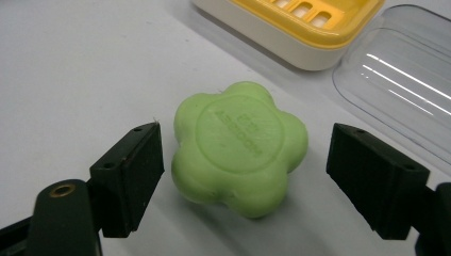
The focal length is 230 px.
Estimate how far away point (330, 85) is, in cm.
16.0
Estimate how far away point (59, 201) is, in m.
0.058
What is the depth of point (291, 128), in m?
0.103
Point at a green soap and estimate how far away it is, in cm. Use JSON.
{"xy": [243, 140], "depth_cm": 9.8}
